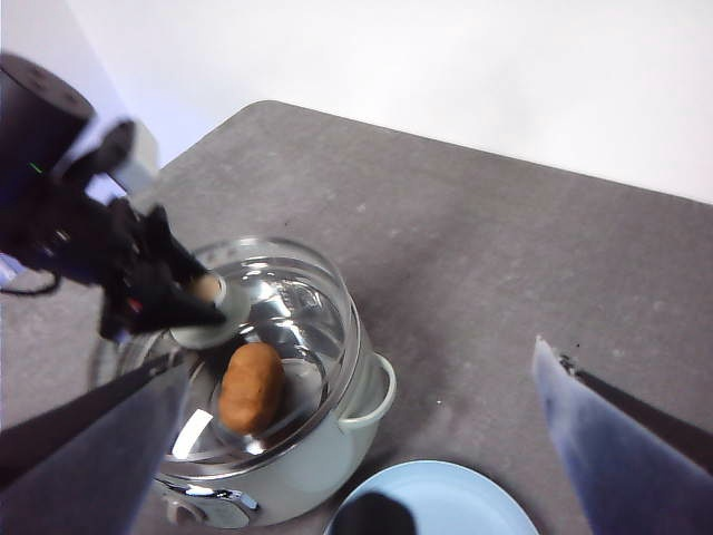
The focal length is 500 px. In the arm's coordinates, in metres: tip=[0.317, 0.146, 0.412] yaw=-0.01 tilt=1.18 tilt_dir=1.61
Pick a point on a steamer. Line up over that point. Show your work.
Steamer: at (324, 436)
Where the gripper would land: below the picture
Gap right in the picture ~ -0.065 m
Gap up in the picture ~ 0.125 m
Picture right, in the arm's axes = (cos(yaw), sin(yaw)) = (cos(-0.01), sin(-0.01)) = (1.000, -0.010)
Picture up, in the arm's axes = (-sin(yaw), cos(yaw)) = (0.010, 1.000)
Move = gap right * picture right + gap up * picture up = -0.065 * (1.000, -0.010) + 0.125 * (0.010, 1.000) = (-0.064, 0.126) m
Target = tip + move = (0.317, 0.146) + (-0.064, 0.126) = (0.253, 0.272) m
Length of the move = sqrt((-0.064)**2 + 0.126**2) = 0.141 m
Already lined up (within 0.02 m)? 0.141 >= 0.02, so no
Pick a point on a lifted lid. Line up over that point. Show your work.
Lifted lid: at (280, 302)
Where the gripper would land: below the picture
Gap right in the picture ~ -0.125 m
Gap up in the picture ~ 0.287 m
Picture right, in the arm's axes = (cos(yaw), sin(yaw)) = (cos(-0.01), sin(-0.01)) = (1.000, -0.010)
Picture up, in the arm's axes = (-sin(yaw), cos(yaw)) = (0.010, 1.000)
Move = gap right * picture right + gap up * picture up = -0.125 * (1.000, -0.010) + 0.287 * (0.010, 1.000) = (-0.122, 0.288) m
Target = tip + move = (0.317, 0.146) + (-0.122, 0.288) = (0.195, 0.434) m
Length of the move = sqrt((-0.122)**2 + 0.288**2) = 0.313 m
Already lined up (within 0.02 m)? 0.313 >= 0.02, so no
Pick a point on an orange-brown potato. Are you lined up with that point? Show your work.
Orange-brown potato: at (251, 386)
Where the gripper would land: below the picture
Gap right in the picture ~ -0.142 m
Gap up in the picture ~ 0.187 m
Picture right, in the arm's axes = (cos(yaw), sin(yaw)) = (cos(-0.01), sin(-0.01)) = (1.000, -0.010)
Picture up, in the arm's axes = (-sin(yaw), cos(yaw)) = (0.010, 1.000)
Move = gap right * picture right + gap up * picture up = -0.142 * (1.000, -0.010) + 0.187 * (0.010, 1.000) = (-0.140, 0.188) m
Target = tip + move = (0.317, 0.146) + (-0.140, 0.188) = (0.177, 0.334) m
Length of the move = sqrt((-0.140)**2 + 0.188**2) = 0.234 m
Lined up (within 0.02 m)? 0.234 >= 0.02, so no
